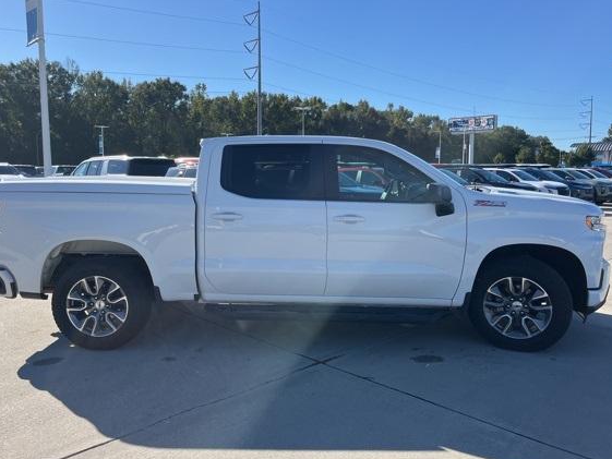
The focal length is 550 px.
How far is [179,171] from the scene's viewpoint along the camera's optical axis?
48.9 feet

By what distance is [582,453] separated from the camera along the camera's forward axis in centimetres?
345

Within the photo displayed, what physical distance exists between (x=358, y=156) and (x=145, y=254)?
2.17m

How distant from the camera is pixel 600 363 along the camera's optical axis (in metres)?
4.96

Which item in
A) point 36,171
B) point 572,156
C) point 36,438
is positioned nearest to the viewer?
point 36,438

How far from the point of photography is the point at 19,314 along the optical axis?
6.43m

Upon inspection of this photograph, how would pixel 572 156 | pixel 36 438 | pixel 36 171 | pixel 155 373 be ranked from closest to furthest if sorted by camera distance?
pixel 36 438 → pixel 155 373 → pixel 36 171 → pixel 572 156

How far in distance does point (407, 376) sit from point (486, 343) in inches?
47.8

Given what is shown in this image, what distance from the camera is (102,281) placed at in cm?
515

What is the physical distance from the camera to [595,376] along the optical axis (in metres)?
4.66

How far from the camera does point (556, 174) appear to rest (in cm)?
2398

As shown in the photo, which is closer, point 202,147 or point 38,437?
point 38,437

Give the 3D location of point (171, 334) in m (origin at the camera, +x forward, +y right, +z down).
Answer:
(5.70, -1.39, 1.09)

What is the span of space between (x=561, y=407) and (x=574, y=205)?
1.90 metres

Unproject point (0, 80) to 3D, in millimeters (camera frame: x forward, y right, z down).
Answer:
(73103, -41142, -20131)

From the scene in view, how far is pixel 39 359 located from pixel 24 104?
260 ft

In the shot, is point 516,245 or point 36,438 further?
point 516,245

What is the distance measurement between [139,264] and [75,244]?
0.61m

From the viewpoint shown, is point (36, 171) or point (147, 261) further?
point (36, 171)

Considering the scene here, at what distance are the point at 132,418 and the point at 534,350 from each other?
141 inches

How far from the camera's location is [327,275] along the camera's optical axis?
4962 mm

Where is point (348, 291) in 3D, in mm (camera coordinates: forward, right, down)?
(5026, 387, 566)

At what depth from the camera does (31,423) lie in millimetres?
3786
